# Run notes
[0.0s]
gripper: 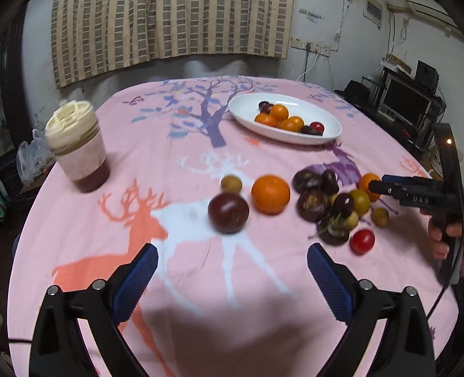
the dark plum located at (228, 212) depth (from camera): 6.9 inches
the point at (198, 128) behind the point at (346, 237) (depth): 7.0 inches
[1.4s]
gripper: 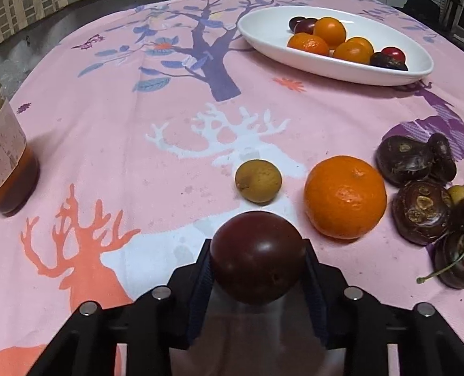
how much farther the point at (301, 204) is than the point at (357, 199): 1.5 inches
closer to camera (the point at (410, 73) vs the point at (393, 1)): the point at (410, 73)
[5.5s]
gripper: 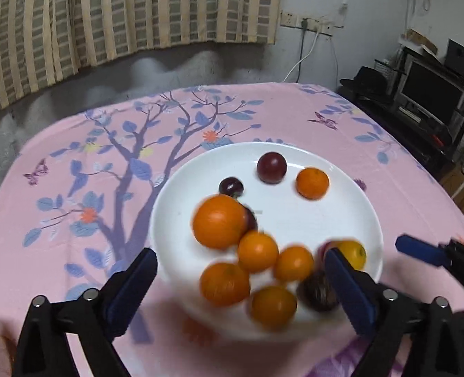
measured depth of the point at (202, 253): 8.2 inches
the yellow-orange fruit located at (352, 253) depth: 6.5 inches
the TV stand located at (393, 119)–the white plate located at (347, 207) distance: 37.2 inches
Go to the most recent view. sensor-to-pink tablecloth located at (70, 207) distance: 9.4 inches
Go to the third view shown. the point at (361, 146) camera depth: 14.2 inches
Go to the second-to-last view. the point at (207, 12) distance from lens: 14.9 inches
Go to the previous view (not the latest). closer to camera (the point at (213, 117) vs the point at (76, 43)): the point at (213, 117)
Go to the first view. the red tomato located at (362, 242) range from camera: 6.4 inches
